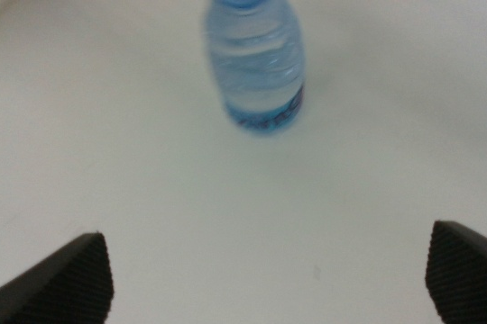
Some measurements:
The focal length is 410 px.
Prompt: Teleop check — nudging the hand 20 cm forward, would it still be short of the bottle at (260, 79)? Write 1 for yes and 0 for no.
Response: 0

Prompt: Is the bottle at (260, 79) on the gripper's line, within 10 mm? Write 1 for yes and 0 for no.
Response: 0

